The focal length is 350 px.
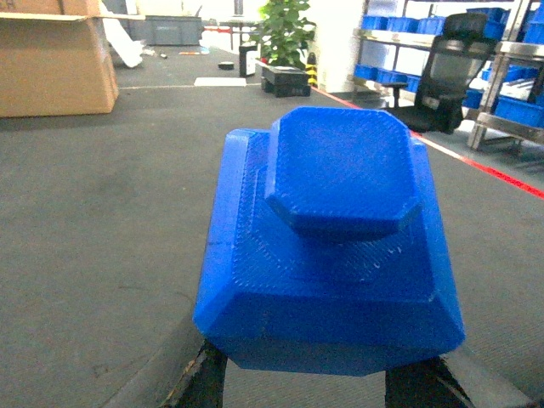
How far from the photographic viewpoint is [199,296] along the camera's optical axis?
7.0 centimetres

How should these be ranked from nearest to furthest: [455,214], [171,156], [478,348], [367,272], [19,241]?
1. [367,272]
2. [478,348]
3. [19,241]
4. [455,214]
5. [171,156]

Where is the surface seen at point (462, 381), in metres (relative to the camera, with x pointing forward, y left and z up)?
(0.063, -0.034, -0.031)

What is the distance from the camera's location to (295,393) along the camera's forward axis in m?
0.298

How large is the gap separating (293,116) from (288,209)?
0.022 meters

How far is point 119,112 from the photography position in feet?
3.321

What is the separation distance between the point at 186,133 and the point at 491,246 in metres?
0.709

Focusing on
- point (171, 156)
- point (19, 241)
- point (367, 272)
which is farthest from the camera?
point (171, 156)

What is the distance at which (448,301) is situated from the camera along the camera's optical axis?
0.064m

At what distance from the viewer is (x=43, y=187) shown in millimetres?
604

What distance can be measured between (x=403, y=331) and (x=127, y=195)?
23.62 inches

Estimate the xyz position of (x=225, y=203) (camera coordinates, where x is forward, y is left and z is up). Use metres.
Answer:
(0.071, 0.011, 0.002)

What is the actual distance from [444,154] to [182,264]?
68.3 cm

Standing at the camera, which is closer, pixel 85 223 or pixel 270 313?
pixel 270 313

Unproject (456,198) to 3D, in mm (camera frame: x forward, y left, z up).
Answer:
(633, -326, 27)

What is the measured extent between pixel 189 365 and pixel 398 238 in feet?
0.154

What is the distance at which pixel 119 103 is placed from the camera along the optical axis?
3.595ft

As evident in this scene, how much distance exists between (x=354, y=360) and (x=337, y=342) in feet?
0.040

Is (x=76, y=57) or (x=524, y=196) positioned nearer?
(x=524, y=196)

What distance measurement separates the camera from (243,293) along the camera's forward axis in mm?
61

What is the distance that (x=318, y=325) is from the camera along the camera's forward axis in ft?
0.214

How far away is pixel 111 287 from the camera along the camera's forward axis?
0.397 metres
